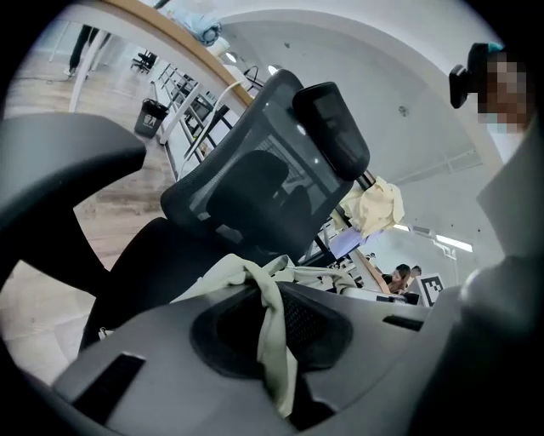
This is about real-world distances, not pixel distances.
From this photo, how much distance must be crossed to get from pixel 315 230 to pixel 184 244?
1.357 ft

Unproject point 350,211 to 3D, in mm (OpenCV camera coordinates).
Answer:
(368, -31, 526)

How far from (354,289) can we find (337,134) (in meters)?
0.424

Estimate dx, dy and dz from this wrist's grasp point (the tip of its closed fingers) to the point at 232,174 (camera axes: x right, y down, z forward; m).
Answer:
(-0.093, -0.155, 0.168)

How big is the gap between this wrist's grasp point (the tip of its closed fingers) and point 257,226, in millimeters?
252

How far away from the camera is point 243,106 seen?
33.0 centimetres

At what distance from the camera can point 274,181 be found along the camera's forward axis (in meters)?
0.339

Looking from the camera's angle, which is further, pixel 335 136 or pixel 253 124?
pixel 335 136

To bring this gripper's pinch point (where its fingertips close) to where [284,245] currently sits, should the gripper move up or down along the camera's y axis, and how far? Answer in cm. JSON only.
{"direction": "down", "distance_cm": 3.6}

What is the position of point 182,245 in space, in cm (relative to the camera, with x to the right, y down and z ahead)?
(-20.8, 6.5, 26.7)

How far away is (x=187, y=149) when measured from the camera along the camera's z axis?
3.274ft

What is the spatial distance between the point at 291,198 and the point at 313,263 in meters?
0.411

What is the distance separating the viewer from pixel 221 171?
262 millimetres

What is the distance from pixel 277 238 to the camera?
39.6 centimetres

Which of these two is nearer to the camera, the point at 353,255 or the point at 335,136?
the point at 335,136

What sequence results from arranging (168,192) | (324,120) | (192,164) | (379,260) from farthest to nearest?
1. (379,260)
2. (192,164)
3. (324,120)
4. (168,192)

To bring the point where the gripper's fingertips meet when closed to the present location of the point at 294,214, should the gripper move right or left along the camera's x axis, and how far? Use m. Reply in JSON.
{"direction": "right", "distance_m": 0.069}

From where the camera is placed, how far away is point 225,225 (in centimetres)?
32.2

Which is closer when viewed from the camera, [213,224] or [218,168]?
[218,168]

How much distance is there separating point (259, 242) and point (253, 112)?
34.9 centimetres

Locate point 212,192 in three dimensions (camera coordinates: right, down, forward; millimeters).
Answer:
(-130, -58, 273)

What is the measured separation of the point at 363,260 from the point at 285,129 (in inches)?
28.21

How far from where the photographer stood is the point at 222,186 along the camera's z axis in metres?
0.276

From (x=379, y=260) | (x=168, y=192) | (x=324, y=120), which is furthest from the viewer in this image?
(x=379, y=260)

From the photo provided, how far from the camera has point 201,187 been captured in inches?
10.08

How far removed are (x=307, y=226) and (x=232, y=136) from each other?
34.8 cm

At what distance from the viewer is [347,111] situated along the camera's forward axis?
1.010 feet
